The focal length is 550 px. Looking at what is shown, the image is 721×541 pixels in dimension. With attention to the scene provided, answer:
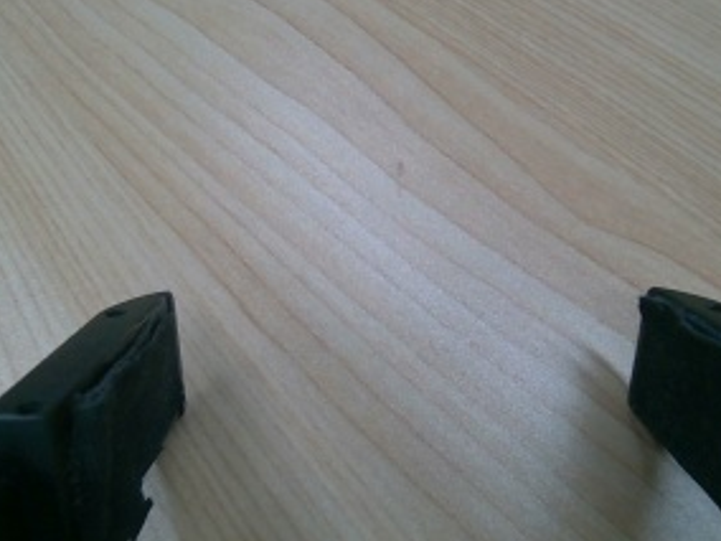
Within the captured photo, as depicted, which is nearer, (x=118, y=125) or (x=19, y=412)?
(x=19, y=412)

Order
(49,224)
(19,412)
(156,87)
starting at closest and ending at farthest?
(19,412)
(49,224)
(156,87)

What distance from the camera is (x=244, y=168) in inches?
5.05

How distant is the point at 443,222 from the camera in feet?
0.400

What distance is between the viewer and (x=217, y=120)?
0.135 m

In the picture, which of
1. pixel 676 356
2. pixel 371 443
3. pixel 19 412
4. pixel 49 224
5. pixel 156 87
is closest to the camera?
pixel 19 412

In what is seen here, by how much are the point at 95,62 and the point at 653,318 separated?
0.473ft

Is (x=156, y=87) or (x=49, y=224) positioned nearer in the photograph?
(x=49, y=224)

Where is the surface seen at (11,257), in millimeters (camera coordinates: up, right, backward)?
(3, -74, -116)

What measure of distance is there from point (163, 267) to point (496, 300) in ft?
0.227

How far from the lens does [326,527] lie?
92 mm

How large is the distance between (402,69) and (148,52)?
0.068 metres

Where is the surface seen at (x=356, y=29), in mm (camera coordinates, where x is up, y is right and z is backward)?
(66, -1, -152)

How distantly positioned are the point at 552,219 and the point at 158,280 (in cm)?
8.6

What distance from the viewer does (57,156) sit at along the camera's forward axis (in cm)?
12.9

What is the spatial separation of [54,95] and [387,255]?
9.5 cm

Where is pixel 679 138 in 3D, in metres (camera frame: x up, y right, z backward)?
(0.032, 0.078, -0.134)

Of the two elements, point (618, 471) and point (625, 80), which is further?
point (625, 80)

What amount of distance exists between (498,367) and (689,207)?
6.1 centimetres

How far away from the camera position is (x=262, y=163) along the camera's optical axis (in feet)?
0.424

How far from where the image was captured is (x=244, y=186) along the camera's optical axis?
126mm

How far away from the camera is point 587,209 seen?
4.87 inches

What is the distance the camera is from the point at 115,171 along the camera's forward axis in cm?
12.7
